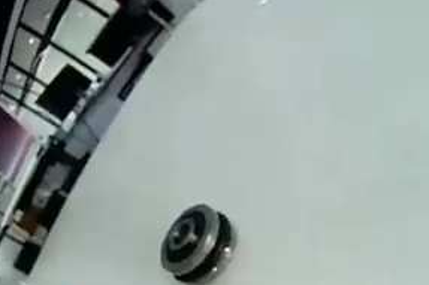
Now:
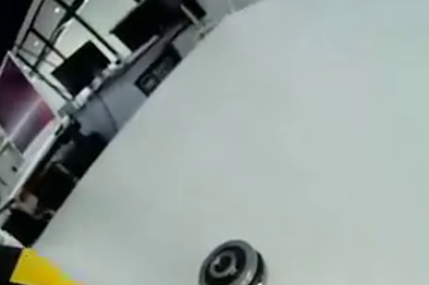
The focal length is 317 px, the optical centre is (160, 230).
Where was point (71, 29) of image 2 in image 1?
[48, 56]
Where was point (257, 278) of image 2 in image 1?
[223, 242]
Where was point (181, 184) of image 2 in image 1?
[151, 172]
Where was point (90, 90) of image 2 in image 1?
[76, 112]
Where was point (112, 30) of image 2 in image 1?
[88, 50]
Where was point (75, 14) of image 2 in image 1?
[50, 41]
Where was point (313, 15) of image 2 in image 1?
out of view
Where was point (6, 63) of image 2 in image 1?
out of view
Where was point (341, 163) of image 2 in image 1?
[300, 103]
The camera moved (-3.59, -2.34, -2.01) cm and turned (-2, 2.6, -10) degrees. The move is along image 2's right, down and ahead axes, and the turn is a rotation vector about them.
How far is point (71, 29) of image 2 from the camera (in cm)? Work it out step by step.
Same point in image 1: (48, 56)
Lens distortion: too large to triangulate
Depth by eye ≈ 353.8 cm
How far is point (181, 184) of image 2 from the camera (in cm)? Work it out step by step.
Same point in image 1: (151, 172)
Lens distortion: small
Without the rotation = (151, 172) rotated by (2, -2.6, 10) degrees = (148, 158)
Parallax in x = 148 − 181 = -33 px
Pixels from centre = 148 − 160 = -12 px
Depth = (focal length × move right − pixels from centre × move ahead) / parallax = (317 × (-3.59) − (-12) × (-2.01)) / (-33) = (-1138.03 − 24.12) / (-33) = -1162.15 / (-33) = 35.2 cm
